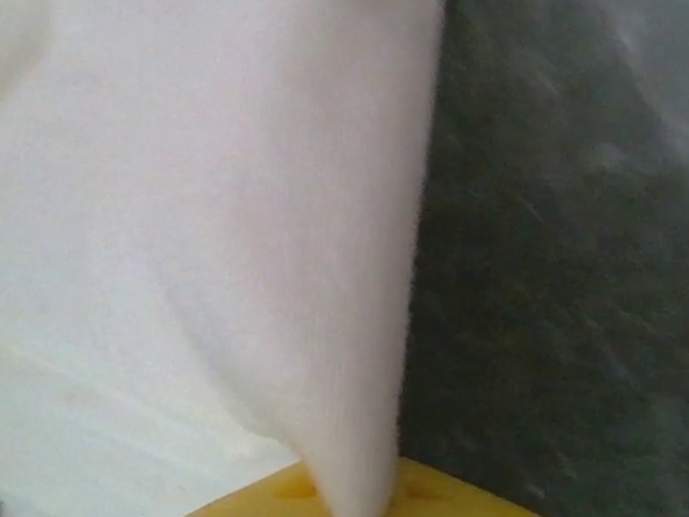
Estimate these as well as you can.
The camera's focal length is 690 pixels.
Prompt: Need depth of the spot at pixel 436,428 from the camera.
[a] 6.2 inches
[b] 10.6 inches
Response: [a]

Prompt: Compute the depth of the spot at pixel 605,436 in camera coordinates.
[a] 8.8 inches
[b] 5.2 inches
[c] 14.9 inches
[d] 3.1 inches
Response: [b]

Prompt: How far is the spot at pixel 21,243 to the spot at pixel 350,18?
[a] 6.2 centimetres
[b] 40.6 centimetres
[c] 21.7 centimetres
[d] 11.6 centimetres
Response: [d]

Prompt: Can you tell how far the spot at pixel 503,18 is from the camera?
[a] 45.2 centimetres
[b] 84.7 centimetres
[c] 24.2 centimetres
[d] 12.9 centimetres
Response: [d]

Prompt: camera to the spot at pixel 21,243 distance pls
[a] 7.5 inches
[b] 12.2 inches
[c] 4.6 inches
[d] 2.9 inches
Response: [a]

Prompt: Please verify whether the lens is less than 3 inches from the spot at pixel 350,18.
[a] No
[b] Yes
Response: [a]

